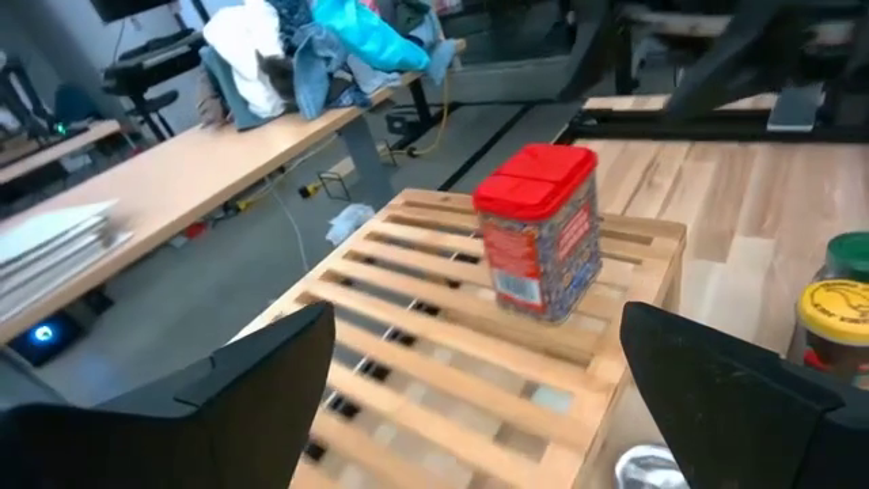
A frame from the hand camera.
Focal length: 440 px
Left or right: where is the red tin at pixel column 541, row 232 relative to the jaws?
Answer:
right
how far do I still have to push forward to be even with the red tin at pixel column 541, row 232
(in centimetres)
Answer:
10.8
